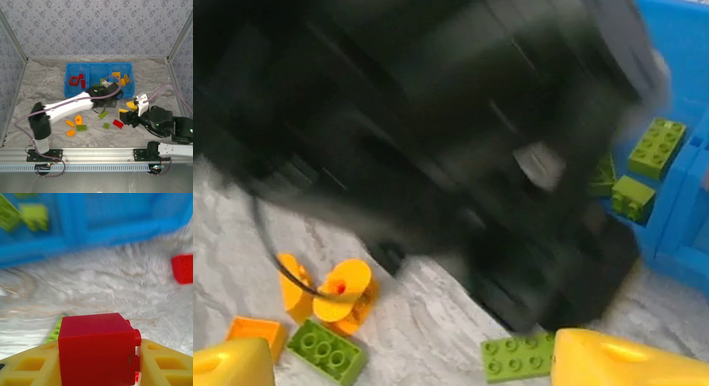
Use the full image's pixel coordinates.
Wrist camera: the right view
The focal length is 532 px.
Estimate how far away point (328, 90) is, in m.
0.132
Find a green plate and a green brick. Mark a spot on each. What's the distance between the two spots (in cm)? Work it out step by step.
Green plate: at (517, 353), depth ≈ 41.9 cm
Green brick: at (325, 351), depth ≈ 45.4 cm
Offset in the image plane ≈ 15.8 cm
Depth offset = 45.4 - 41.9 = 3.5 cm
Total distance = sqrt(offset in the image plane^2 + depth offset^2) = sqrt(15.8^2 + 3.5^2) = 16.2 cm
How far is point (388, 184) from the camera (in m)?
0.159
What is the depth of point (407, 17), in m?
0.116
